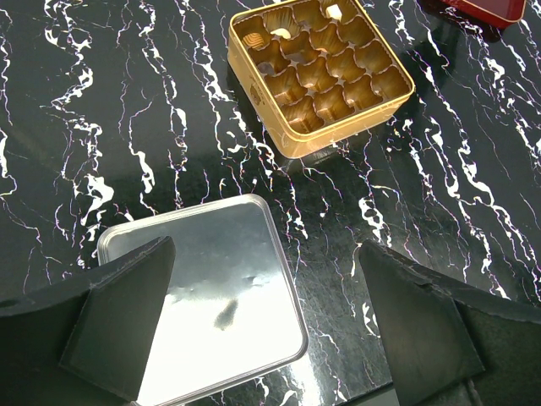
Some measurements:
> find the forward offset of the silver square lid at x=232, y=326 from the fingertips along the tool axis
4.4 centimetres
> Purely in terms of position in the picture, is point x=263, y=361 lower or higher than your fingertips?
lower
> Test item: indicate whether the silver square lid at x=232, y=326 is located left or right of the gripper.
left
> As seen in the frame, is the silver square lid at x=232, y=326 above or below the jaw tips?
below
